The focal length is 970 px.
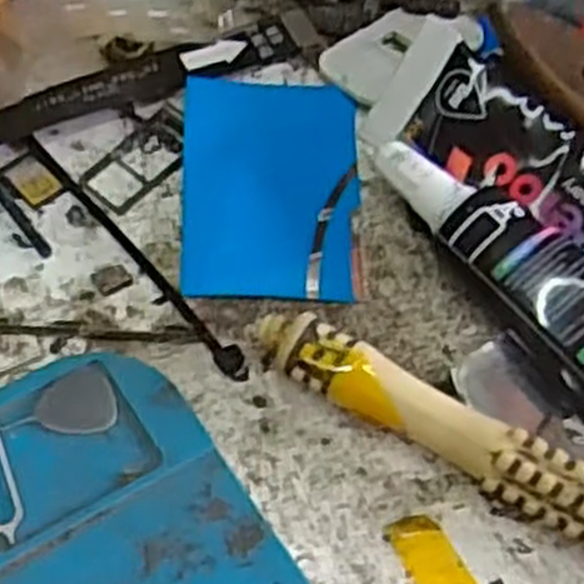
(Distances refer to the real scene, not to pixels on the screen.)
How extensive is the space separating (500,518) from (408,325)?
0.147 ft

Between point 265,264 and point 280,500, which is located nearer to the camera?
point 280,500

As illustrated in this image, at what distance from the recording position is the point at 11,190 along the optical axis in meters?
0.22

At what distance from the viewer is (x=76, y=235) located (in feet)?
0.70

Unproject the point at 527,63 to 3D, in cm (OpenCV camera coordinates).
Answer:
(4.9, -4.8, 21.8)

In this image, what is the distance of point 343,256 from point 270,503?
59 mm

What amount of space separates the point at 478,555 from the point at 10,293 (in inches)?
4.30

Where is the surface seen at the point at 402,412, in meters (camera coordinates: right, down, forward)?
(0.020, 0.023, 0.183)

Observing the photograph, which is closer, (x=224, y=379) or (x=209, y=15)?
(x=224, y=379)

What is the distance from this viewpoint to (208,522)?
0.18m

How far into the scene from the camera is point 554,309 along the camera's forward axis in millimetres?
194

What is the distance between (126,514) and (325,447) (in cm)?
4.1

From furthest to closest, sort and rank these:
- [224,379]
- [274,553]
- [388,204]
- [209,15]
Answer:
1. [209,15]
2. [388,204]
3. [224,379]
4. [274,553]

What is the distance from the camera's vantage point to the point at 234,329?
20.3 cm

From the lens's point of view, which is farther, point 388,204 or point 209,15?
point 209,15

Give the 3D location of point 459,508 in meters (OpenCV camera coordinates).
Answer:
(0.032, 0.041, 0.184)

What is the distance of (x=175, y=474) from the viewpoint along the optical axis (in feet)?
0.59

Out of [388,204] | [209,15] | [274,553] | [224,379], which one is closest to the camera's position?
[274,553]

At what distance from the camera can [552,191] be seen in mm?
213

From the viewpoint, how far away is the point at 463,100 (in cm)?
21.8

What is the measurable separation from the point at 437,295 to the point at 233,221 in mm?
47

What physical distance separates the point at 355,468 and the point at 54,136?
0.11m

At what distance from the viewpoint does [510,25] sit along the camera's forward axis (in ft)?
0.73
